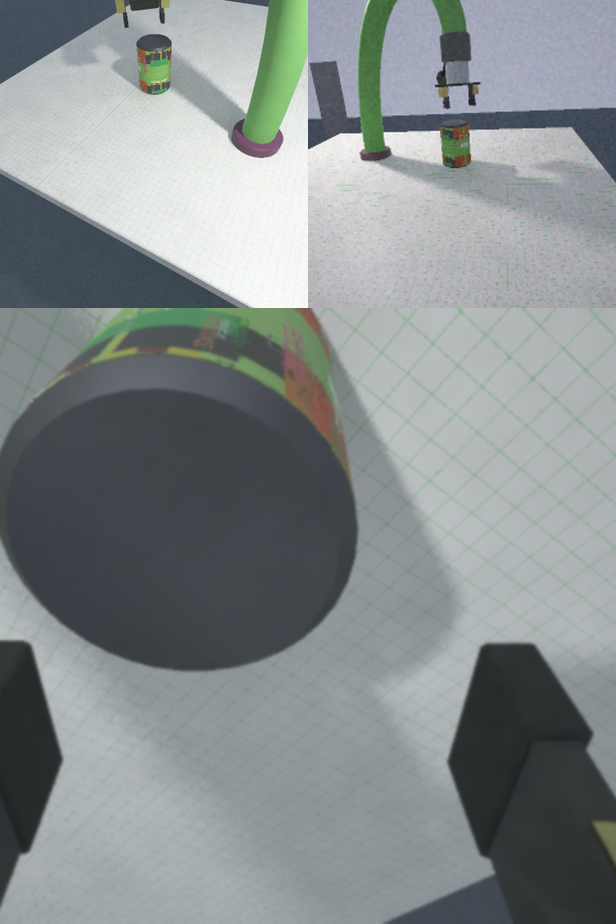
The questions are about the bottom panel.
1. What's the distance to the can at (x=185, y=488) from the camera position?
It's roughly 10.2 centimetres from the lens.
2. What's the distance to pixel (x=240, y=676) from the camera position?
It's roughly 29.2 centimetres from the lens.
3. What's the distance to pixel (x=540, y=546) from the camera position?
It's roughly 24.5 centimetres from the lens.
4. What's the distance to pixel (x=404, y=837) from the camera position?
It's roughly 39.7 centimetres from the lens.
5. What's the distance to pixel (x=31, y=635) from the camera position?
It's roughly 27.0 centimetres from the lens.
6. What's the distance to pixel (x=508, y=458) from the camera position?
It's roughly 21.9 centimetres from the lens.
